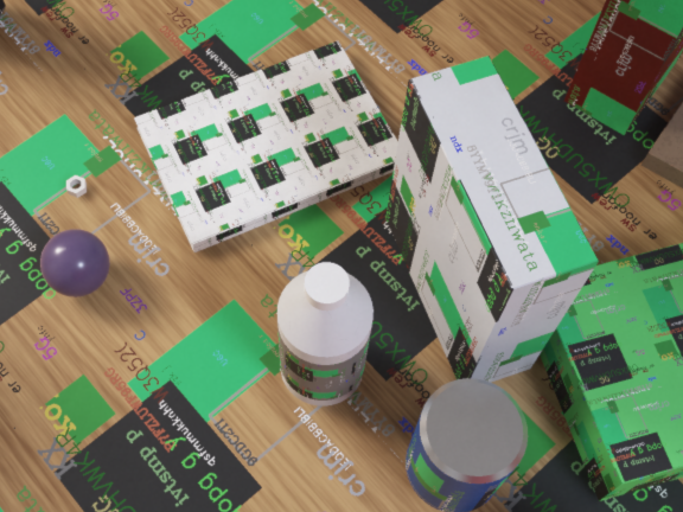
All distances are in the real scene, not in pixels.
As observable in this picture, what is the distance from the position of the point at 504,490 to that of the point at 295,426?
0.555 feet

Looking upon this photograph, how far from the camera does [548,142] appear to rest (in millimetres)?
918

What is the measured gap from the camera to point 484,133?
0.673 meters

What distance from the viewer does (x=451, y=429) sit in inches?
27.02

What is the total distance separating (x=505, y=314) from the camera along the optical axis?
66.7 centimetres

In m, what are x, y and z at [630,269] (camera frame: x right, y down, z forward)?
(0.227, 0.011, 0.799)

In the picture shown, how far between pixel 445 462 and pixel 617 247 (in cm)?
29.8

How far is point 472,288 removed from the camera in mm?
700

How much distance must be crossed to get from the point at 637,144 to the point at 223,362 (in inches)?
16.69

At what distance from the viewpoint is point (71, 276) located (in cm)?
79.2

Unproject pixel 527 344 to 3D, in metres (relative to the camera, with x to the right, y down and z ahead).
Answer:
(0.138, 0.066, 0.752)

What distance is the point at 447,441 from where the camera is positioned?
68.3cm

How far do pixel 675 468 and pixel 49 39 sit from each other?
2.204 feet

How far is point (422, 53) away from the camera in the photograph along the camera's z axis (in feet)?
3.137

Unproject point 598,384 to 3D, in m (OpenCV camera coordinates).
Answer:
(0.191, 0.096, 0.757)

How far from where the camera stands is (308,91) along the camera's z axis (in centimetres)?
91.3

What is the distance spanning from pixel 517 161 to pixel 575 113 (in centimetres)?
29.5
